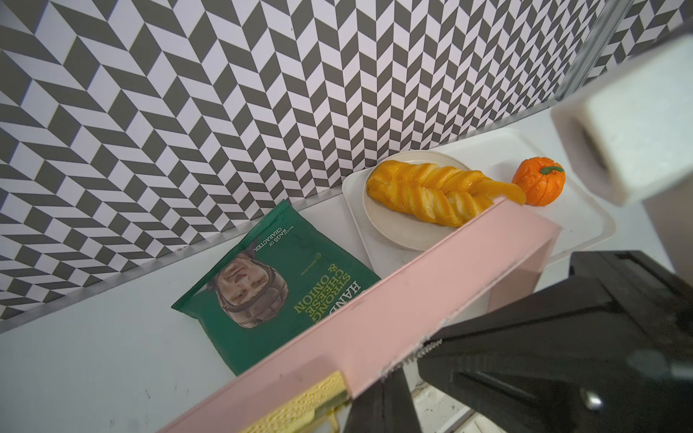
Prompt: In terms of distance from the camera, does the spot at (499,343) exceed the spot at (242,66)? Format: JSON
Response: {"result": false}

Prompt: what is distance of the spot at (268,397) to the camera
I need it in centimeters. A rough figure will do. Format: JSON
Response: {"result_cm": 8}

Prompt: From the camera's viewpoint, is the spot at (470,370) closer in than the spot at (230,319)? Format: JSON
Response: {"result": true}

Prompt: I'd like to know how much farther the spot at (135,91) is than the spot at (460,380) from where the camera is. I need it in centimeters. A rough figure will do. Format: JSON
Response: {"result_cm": 13}

